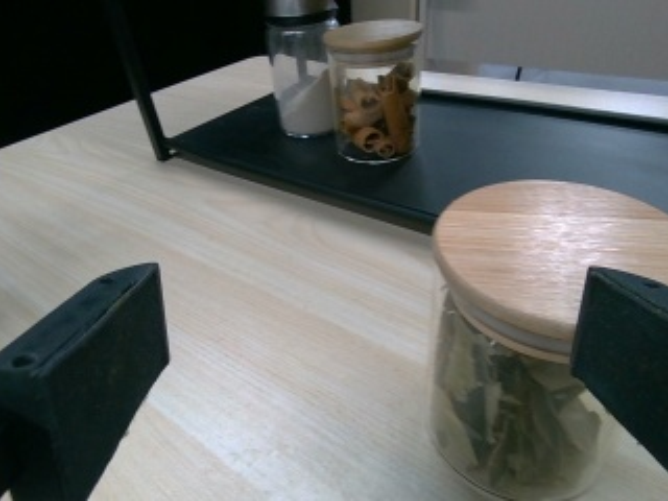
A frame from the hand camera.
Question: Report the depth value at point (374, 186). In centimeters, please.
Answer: 30.1

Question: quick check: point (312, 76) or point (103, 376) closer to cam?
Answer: point (103, 376)

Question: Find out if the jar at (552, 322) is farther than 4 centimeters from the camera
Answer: Yep.

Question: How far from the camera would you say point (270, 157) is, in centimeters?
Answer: 35.3

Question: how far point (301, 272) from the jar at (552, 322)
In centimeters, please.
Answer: 16.7

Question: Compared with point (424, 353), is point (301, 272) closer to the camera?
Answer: Nope.

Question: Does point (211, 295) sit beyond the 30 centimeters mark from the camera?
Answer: Nope.

